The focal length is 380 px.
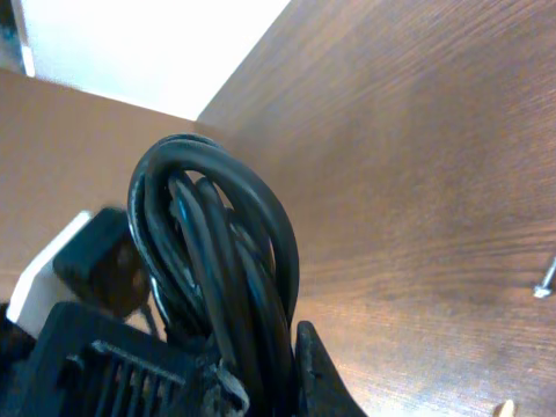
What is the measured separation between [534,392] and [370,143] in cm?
21.8

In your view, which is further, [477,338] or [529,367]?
[477,338]

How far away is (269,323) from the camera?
82mm

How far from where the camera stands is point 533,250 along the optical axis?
20.2 centimetres

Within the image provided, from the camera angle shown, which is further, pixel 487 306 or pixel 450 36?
pixel 450 36

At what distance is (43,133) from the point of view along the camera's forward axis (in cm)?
77.6

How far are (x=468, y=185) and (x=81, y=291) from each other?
0.755ft

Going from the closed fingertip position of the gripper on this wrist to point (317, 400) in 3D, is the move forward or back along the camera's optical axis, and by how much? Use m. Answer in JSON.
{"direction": "back", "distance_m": 0.036}

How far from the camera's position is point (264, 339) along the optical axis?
0.080m

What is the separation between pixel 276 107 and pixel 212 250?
47.2 cm

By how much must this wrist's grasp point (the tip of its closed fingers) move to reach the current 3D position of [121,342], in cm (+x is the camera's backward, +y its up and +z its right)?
(-2.6, -0.9, -5.0)

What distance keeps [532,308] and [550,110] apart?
108mm

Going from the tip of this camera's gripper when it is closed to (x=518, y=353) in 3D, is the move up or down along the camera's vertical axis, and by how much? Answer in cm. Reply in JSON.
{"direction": "down", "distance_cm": 4.3}

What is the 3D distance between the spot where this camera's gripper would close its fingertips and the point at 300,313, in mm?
304

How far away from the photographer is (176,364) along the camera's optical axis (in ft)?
0.392

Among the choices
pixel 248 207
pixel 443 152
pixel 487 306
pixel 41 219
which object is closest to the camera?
pixel 248 207

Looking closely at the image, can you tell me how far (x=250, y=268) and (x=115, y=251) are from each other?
0.113m

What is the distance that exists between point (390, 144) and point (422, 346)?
0.521 feet

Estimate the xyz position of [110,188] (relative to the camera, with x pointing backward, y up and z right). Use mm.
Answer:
(-825, 45, -369)

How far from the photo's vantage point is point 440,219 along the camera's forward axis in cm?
25.8

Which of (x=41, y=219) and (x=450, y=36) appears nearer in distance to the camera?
(x=450, y=36)

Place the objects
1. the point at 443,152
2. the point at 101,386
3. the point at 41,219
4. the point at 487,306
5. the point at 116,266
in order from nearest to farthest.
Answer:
the point at 101,386 < the point at 116,266 < the point at 487,306 < the point at 443,152 < the point at 41,219

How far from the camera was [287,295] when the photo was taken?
0.309ft

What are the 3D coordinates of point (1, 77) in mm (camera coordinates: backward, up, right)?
(-753, 267, -561)

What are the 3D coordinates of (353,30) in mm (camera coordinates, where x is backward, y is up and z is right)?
(-390, 185, 79)

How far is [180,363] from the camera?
0.120m

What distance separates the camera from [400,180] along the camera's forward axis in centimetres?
29.7
